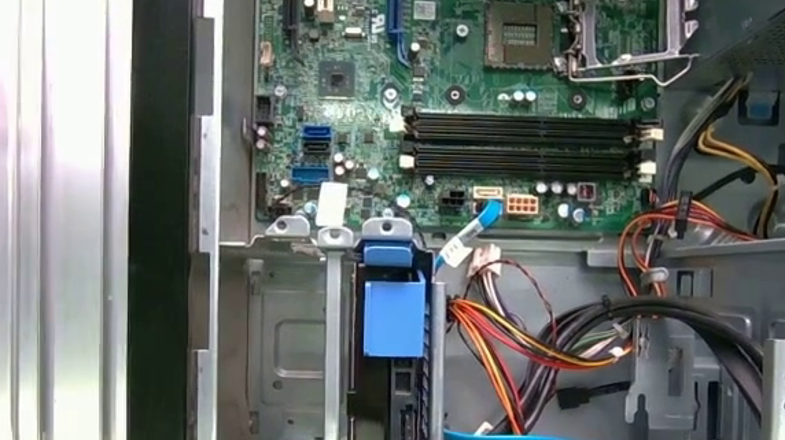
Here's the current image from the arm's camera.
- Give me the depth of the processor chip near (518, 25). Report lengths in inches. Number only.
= 12.8
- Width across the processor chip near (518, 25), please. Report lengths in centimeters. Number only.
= 4.0
